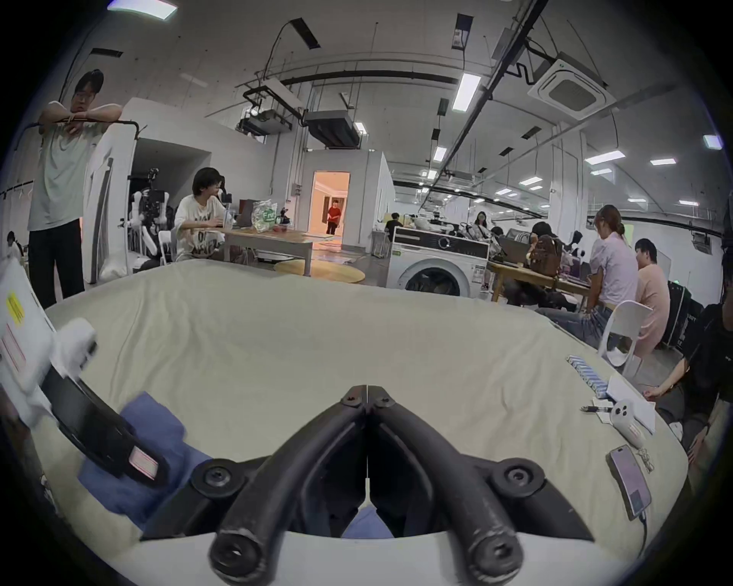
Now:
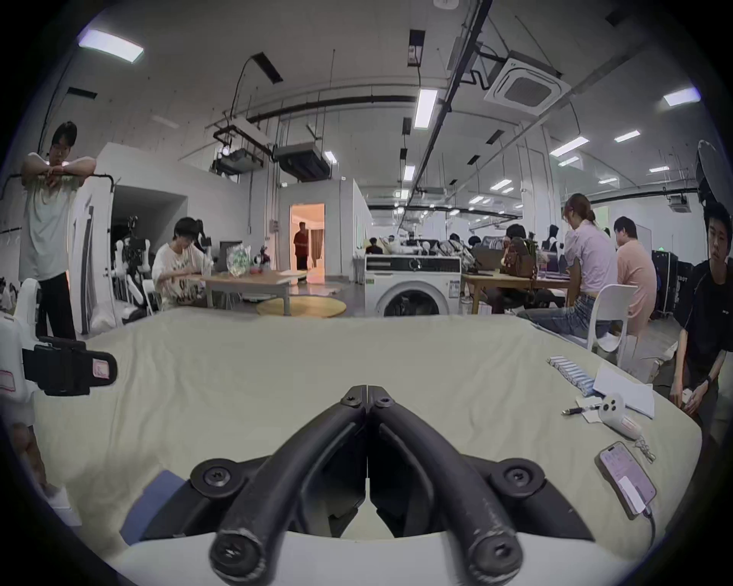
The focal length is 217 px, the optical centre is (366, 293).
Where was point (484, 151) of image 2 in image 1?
[518, 145]
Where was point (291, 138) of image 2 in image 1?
[323, 104]
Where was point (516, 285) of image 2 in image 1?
[537, 282]
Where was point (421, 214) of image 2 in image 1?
[445, 197]
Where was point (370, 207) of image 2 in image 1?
[395, 183]
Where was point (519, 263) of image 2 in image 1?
[544, 261]
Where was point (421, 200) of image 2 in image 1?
[447, 183]
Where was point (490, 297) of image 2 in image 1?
[508, 289]
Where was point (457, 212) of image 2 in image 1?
[482, 200]
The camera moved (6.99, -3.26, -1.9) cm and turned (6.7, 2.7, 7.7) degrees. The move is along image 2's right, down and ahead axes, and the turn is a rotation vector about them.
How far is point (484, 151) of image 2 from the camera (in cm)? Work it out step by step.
Same point in image 1: (518, 145)
Lens distortion: too large to triangulate
Depth ≈ 596.3 cm
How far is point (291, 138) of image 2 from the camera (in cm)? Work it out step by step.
Same point in image 1: (323, 104)
Lens distortion: too large to triangulate
Depth ≈ 537.1 cm
